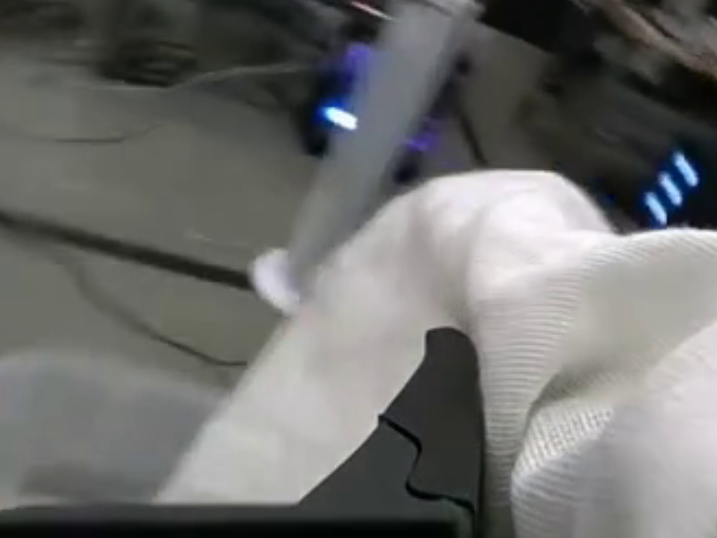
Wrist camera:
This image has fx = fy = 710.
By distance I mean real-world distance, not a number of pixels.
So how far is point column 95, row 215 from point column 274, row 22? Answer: 1.51m.
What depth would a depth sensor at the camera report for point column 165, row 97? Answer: 2.68m.
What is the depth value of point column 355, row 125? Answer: 1.74m.
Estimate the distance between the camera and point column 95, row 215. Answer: 2.00m.
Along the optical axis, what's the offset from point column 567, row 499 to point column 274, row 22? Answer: 3.07m.
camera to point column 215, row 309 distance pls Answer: 1.89m.
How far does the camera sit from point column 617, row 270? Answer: 0.09m.
